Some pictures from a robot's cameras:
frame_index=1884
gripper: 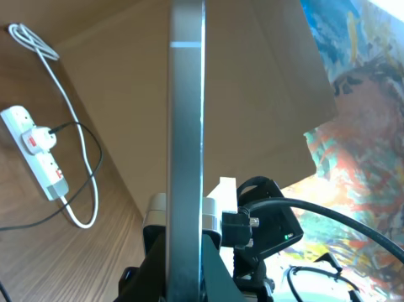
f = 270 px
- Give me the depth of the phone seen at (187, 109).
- 0.06 m
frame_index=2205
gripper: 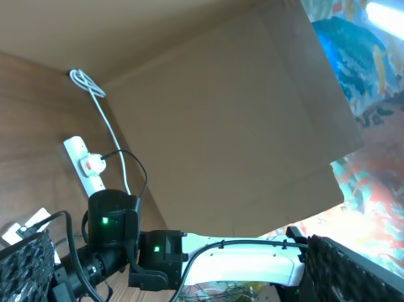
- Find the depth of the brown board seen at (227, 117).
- 1.00 m
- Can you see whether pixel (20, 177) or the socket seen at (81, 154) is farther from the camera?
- the socket seen at (81, 154)
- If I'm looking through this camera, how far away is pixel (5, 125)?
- 0.47 m
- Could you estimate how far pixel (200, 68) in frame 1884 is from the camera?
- 0.06 m
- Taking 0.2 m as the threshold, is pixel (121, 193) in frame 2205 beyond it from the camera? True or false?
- true
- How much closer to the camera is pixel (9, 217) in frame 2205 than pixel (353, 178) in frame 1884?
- 2.35 m
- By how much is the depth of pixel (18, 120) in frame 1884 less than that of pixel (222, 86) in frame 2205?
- 0.47 m
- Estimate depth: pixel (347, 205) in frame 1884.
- 2.82 m
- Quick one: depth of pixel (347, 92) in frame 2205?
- 2.54 m
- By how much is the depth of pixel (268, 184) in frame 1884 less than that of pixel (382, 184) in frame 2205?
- 2.34 m
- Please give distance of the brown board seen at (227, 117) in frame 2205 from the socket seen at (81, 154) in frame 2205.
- 0.54 m
